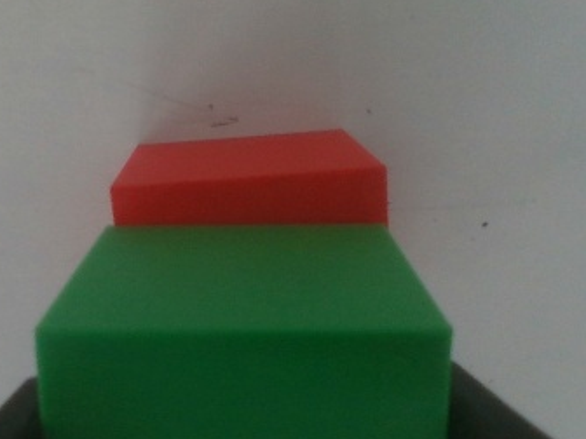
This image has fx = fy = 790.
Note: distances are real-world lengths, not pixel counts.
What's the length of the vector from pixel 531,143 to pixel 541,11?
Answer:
That's roughly 3 centimetres.
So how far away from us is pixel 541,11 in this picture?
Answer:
I'd estimate 19 centimetres.
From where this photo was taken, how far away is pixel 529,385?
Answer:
Estimated at 20 centimetres.
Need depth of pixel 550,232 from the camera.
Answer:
Somewhere near 20 centimetres.
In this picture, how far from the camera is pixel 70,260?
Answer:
Its depth is about 18 centimetres.
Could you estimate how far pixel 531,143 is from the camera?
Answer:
19 centimetres.
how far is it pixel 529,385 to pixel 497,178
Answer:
I'd say 5 centimetres.
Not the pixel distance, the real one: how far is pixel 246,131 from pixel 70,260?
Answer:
5 centimetres or so.
